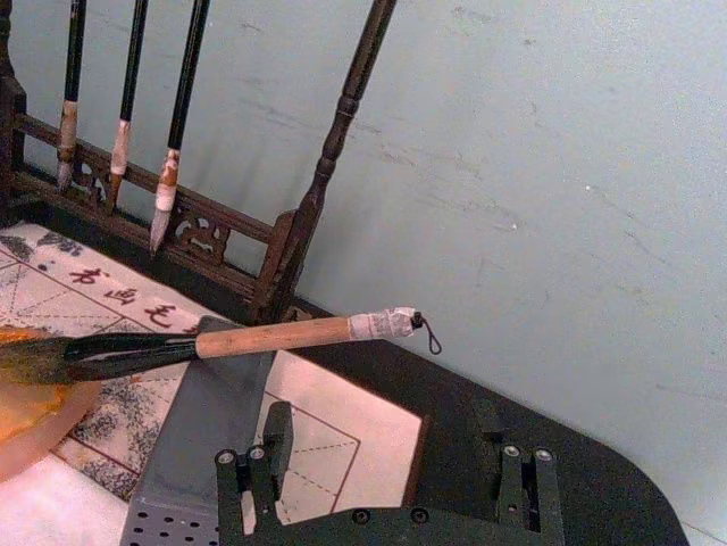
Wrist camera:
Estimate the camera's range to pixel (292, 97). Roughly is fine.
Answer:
40 cm.
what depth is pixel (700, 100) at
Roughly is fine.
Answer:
32 cm.
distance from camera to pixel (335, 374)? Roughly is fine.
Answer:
37 cm.
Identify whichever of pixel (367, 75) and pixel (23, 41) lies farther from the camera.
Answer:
Pixel (23, 41).
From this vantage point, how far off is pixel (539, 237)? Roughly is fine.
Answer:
38 cm.
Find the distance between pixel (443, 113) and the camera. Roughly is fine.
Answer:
37 cm.
